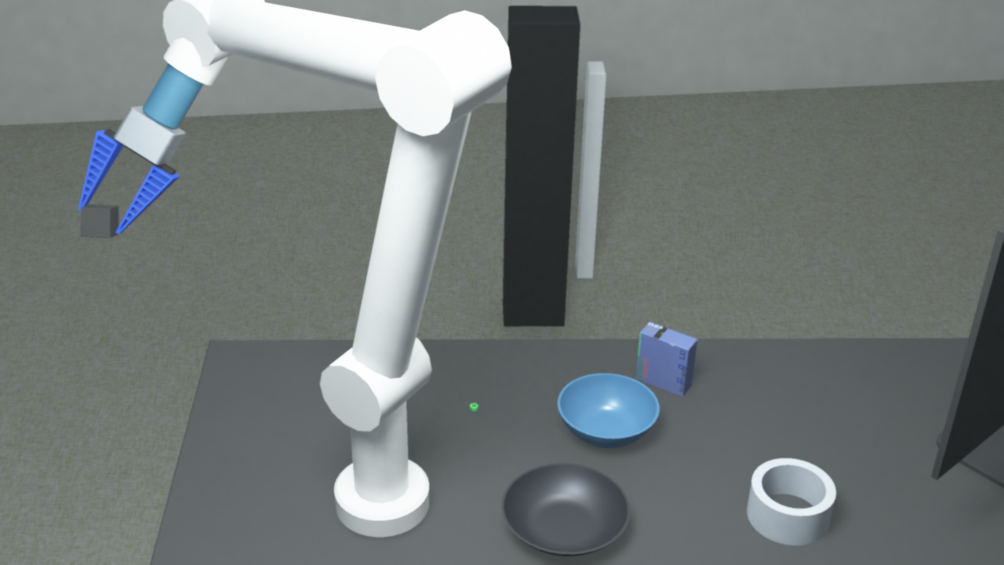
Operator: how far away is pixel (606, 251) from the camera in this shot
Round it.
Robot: around 3.5 meters
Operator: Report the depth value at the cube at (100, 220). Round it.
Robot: around 1.6 meters
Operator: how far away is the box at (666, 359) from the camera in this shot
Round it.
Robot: around 1.7 meters
